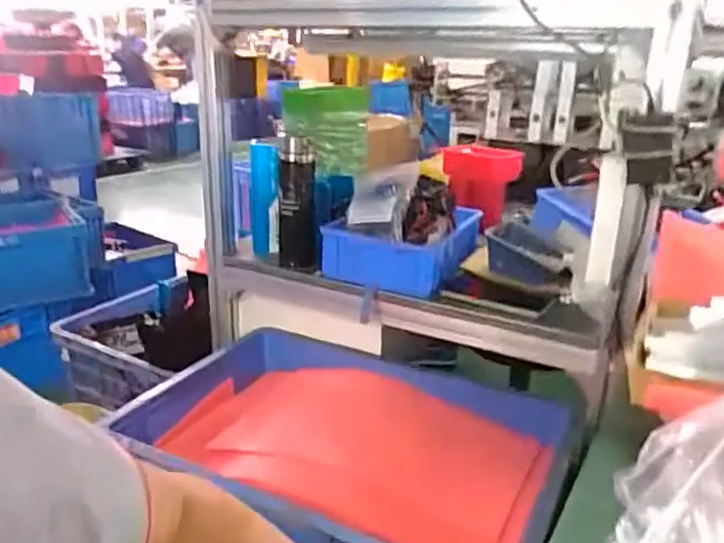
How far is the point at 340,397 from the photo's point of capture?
108.4 centimetres

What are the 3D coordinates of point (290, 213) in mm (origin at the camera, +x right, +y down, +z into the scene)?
(-128, -103, 1127)

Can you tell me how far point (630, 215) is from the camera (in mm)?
807

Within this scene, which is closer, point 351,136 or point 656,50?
point 656,50

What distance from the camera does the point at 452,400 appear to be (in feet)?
3.49

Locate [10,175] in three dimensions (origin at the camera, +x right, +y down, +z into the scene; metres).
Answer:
(-1.374, -0.374, 2.453)

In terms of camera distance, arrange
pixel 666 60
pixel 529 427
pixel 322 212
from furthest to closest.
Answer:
pixel 322 212, pixel 529 427, pixel 666 60

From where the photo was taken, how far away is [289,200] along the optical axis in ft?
3.65

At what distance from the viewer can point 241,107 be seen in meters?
1.16

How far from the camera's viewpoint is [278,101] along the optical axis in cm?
116.0

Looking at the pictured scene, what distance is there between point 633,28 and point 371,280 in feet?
1.70

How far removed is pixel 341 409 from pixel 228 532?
715 millimetres

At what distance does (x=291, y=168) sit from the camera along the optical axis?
1070 millimetres

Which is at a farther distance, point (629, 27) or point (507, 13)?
point (507, 13)

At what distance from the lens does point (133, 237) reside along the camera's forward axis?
2808 mm

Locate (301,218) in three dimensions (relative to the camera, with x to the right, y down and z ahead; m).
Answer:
(-0.108, -0.093, 1.121)

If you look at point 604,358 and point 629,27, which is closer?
point 629,27

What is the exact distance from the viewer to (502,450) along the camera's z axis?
958mm

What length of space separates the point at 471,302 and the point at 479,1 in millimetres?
428

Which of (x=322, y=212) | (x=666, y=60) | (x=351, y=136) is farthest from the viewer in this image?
(x=351, y=136)

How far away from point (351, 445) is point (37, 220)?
1565 millimetres

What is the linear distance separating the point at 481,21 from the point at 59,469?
0.80 m

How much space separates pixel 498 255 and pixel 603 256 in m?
0.28
